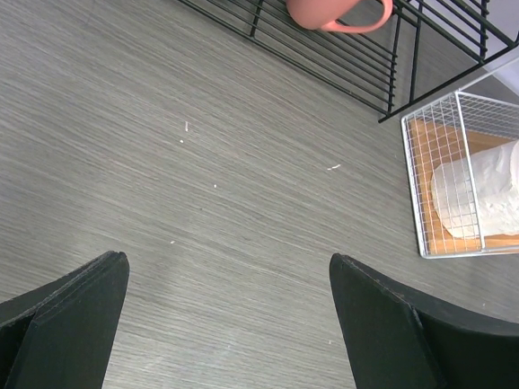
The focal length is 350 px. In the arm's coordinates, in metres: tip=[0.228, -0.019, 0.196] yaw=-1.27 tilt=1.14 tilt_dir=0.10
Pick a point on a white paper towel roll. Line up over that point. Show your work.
White paper towel roll: at (497, 165)
Spot straight below the gripper: (147, 277)
Error right in the image ≈ 0.369 m
Error up in the image ≈ 0.129 m
Image right, in the arm's axes = (cos(yaw), sin(yaw)) = (cos(-1.27), sin(-1.27)) = (0.296, -0.955)
Image up, in the arm's axes = (-sin(yaw), cos(yaw)) = (0.955, 0.296)
Move = error right × image right + error up × image up = 0.369 × (0.296, -0.955) + 0.129 × (0.955, 0.296) = (0.232, -0.314) m
Goal = tip + move = (0.228, -0.019) + (0.232, -0.314) = (0.460, -0.333) m
Length of the move = √(0.232² + (-0.314)²) = 0.390 m
Lined up before the move (within 0.02 m)? 0.390 ≥ 0.02, so no
